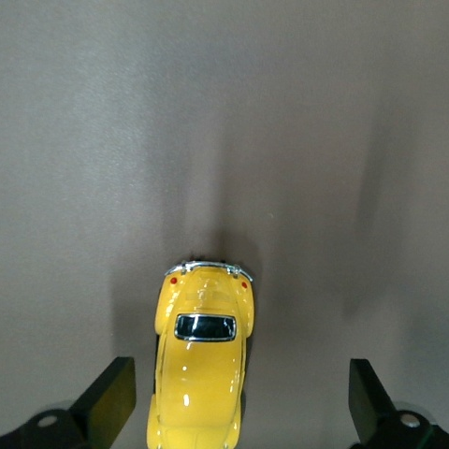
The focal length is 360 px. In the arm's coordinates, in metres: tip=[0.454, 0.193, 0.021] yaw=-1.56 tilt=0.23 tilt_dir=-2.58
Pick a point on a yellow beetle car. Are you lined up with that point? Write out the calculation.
Yellow beetle car: at (199, 369)
Going straight down, the gripper lands at: (243, 365)
Offset right in the picture: about -0.019 m
Offset up in the picture: about 0.007 m
Picture right, in the arm's axes = (cos(yaw), sin(yaw)) = (cos(-1.56), sin(-1.56)) = (0.011, -1.000)
Picture up, in the arm's axes = (-sin(yaw), cos(yaw)) = (1.000, 0.011)
Move = offset right * picture right + offset up * picture up = -0.019 * (0.011, -1.000) + 0.007 * (1.000, 0.011) = (0.007, 0.019) m
Goal = tip + move = (0.454, 0.193) + (0.007, 0.019) = (0.461, 0.212) m
Length of the move = sqrt(0.007^2 + 0.019^2) = 0.02025 m
Lined up (within 0.02 m)? 0.02025 >= 0.02, so no
